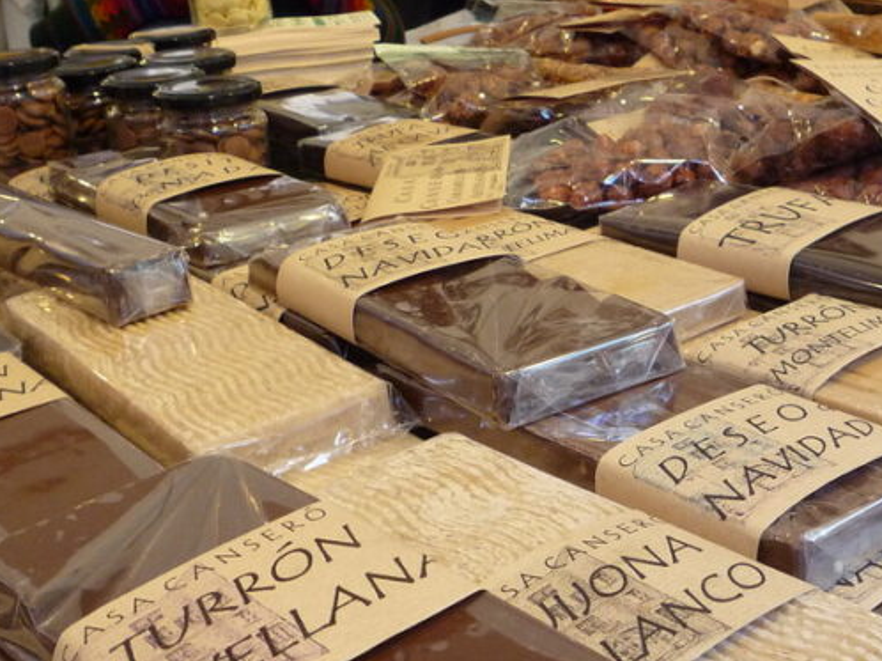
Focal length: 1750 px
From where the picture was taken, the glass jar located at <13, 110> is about 1.20 metres away.
